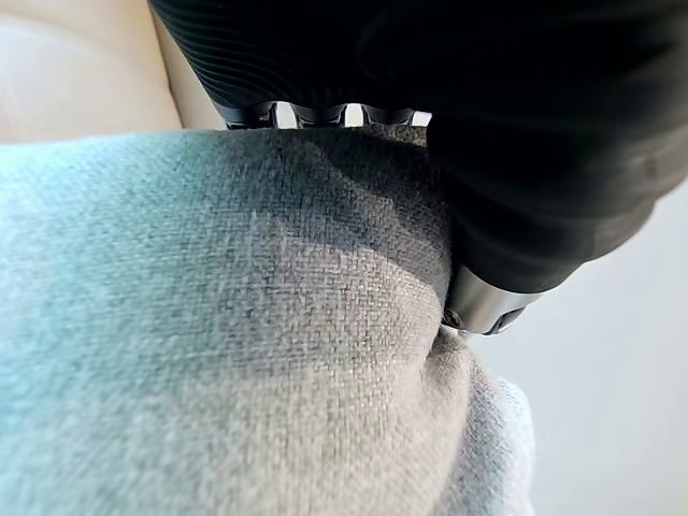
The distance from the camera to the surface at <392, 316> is 7.1 cm.
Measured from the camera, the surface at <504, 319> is 8.4 cm away.
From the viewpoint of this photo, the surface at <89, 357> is 6.5 cm away.
